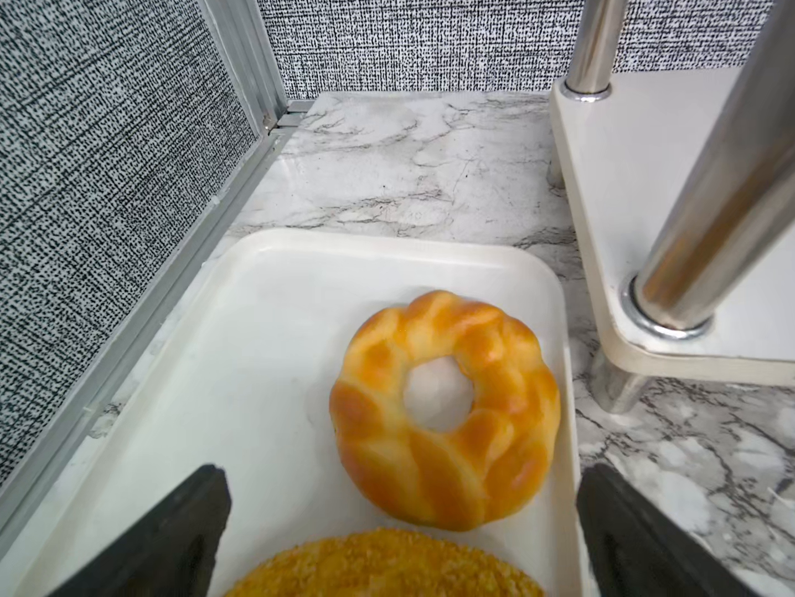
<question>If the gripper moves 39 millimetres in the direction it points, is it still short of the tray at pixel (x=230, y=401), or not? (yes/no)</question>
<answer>yes</answer>
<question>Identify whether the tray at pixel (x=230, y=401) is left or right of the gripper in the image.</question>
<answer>left</answer>
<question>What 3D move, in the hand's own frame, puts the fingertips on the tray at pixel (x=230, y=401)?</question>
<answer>left 88 millimetres, down 61 millimetres, forward 86 millimetres</answer>
